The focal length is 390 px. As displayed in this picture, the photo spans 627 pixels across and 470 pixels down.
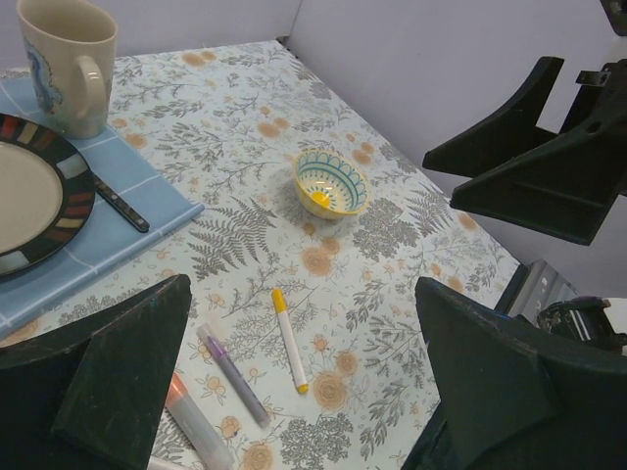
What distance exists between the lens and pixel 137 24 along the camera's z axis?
62.1 cm

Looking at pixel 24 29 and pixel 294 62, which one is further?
pixel 294 62

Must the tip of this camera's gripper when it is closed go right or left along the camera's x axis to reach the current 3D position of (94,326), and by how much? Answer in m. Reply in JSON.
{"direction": "left", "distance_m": 0.050}

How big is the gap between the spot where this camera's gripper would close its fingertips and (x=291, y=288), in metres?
0.339

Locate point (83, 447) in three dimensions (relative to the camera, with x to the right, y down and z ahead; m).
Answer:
(-0.047, 0.044, 0.080)

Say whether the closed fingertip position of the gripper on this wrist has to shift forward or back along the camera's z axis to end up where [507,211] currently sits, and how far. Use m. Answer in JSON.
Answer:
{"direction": "forward", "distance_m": 0.081}

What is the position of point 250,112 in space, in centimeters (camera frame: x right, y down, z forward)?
(-9.7, -22.1, 67.2)

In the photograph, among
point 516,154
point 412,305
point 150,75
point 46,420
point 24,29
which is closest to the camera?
point 46,420

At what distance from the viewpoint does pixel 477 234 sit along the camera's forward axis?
2.380 feet

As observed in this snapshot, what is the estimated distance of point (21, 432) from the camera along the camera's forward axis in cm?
6.3

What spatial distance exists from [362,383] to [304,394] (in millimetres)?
77

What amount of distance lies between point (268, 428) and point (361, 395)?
4.57 inches

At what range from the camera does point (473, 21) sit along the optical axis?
657mm

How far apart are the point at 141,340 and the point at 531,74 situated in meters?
0.331

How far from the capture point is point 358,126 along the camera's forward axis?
2.579 ft

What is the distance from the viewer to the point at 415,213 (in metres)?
0.685

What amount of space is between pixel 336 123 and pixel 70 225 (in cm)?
52.1

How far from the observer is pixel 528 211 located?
228mm

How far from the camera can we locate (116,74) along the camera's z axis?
59.2cm

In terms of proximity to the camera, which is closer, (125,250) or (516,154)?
(516,154)

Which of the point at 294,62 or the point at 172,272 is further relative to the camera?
the point at 294,62

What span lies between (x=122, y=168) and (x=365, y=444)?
435mm

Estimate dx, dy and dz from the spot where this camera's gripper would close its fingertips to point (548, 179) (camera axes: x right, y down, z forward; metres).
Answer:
(0.140, -0.052, 0.069)

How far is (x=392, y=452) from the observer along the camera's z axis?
0.410m

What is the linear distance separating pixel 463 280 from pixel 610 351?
228mm

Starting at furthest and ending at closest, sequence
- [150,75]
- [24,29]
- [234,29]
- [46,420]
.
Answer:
[234,29] → [150,75] → [24,29] → [46,420]

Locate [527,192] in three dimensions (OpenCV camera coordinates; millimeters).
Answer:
(130, -27, 224)
